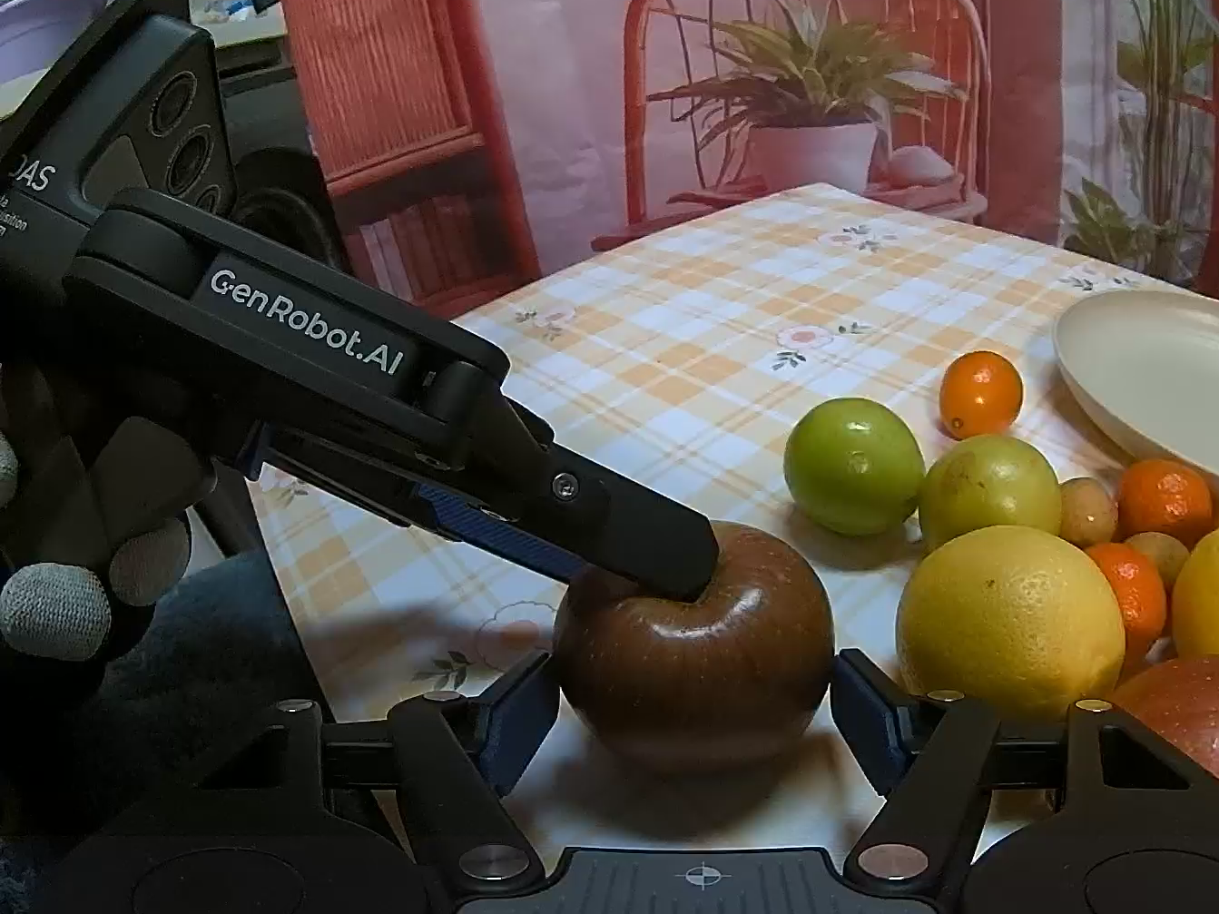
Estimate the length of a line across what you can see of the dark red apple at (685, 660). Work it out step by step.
Real span ≈ 5.4 cm
Endpoints: (571, 704), (829, 607)
Apparent span = √((829 − 571)² + (704 − 607)²) = 276 px
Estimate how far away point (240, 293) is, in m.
0.079
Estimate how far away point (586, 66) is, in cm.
56.7
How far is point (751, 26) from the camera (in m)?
0.557
